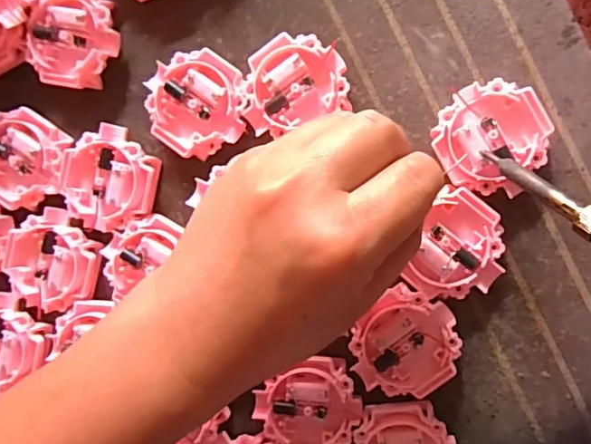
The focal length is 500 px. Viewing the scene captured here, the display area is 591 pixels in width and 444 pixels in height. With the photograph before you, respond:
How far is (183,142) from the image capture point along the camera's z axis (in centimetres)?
27.1

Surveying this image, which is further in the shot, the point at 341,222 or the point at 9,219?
the point at 9,219

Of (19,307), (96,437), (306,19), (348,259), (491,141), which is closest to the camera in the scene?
(348,259)

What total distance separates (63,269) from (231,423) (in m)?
0.123

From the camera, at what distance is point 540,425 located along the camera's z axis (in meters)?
0.242

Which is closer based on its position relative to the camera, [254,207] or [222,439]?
[254,207]

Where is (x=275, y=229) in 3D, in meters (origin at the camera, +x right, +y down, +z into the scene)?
(-0.006, 0.002, 0.163)

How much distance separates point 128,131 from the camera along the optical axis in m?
0.285

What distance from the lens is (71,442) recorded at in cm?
19.6

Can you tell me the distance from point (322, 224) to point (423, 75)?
5.09 inches

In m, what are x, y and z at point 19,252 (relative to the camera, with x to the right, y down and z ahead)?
(-0.152, 0.017, 0.302)

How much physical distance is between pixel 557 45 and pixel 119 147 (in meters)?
0.227

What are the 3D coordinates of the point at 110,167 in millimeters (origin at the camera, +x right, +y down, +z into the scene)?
(-96, -29, 281)

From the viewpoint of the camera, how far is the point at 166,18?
0.286m

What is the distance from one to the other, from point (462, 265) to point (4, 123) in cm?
25.7

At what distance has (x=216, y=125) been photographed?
0.881 feet

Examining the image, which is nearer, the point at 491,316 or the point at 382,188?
the point at 382,188

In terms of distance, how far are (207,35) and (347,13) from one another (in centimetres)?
7.6

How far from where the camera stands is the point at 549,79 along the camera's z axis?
232 mm

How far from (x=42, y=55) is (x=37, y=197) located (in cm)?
7.7

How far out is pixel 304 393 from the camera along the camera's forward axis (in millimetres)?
258

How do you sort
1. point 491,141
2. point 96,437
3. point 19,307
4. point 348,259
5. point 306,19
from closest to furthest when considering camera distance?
point 348,259
point 96,437
point 491,141
point 306,19
point 19,307

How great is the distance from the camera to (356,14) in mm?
257
